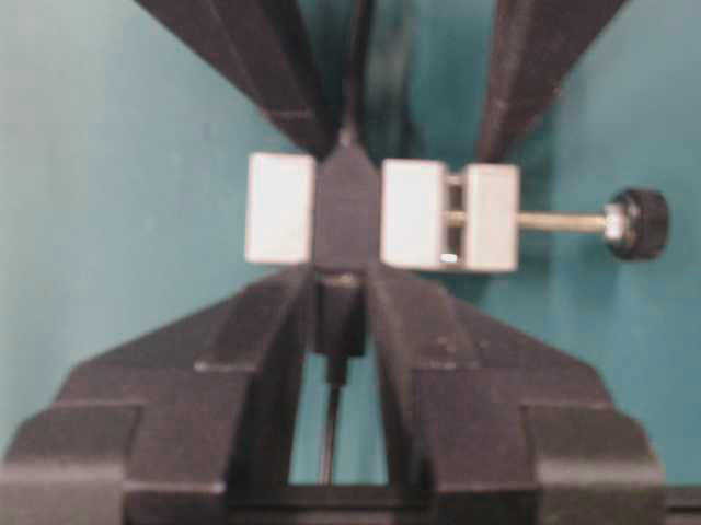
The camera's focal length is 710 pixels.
Query: Quick one: depth of the spot at pixel (x=31, y=236)? Measure in mm. No need to be exact.
Result: 168mm
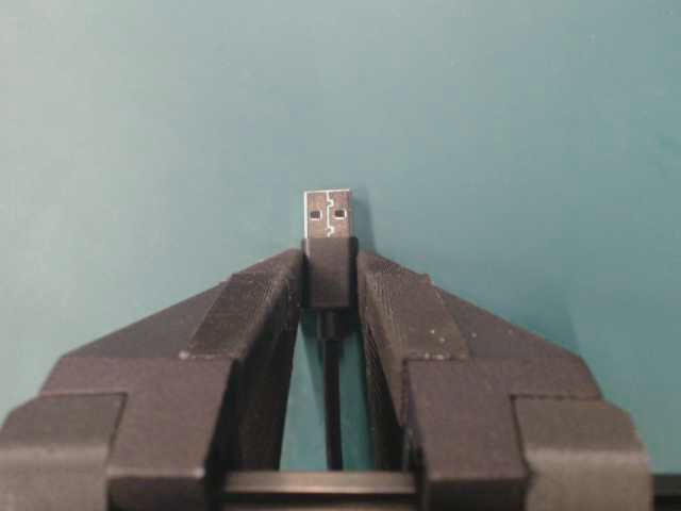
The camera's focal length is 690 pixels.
Query: Quick one: depth of the spot at pixel (x=485, y=95)? Measure in mm. No need to be exact.
Result: 160mm
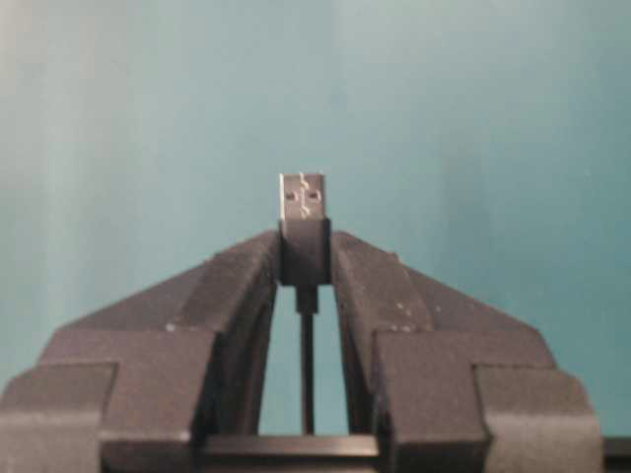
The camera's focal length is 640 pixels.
Query: Quick one: depth of the spot at pixel (x=40, y=53)? Measure in mm. No need to be exact.
Result: 250mm
